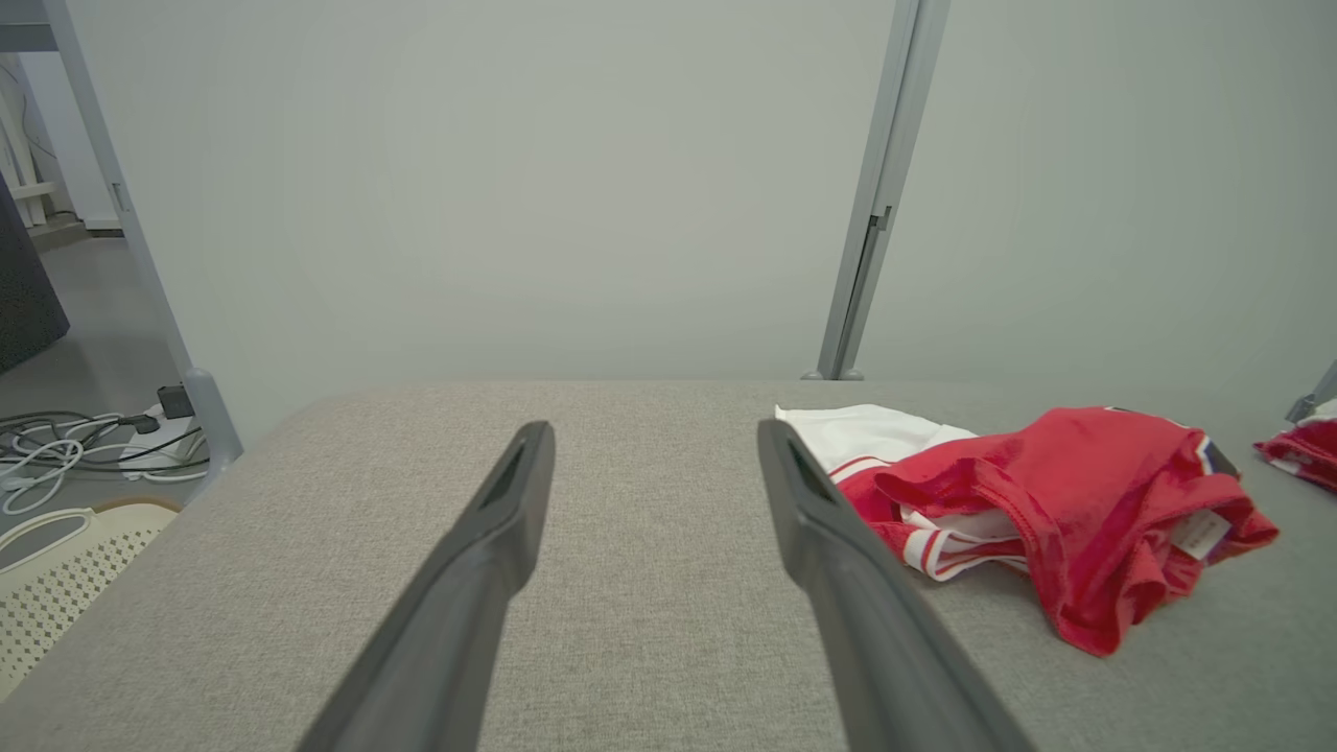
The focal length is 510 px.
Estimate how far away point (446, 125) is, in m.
0.624
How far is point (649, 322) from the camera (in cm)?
77.6
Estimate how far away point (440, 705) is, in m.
0.056
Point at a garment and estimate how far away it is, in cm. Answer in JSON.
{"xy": [1093, 499], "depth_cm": 25.5}
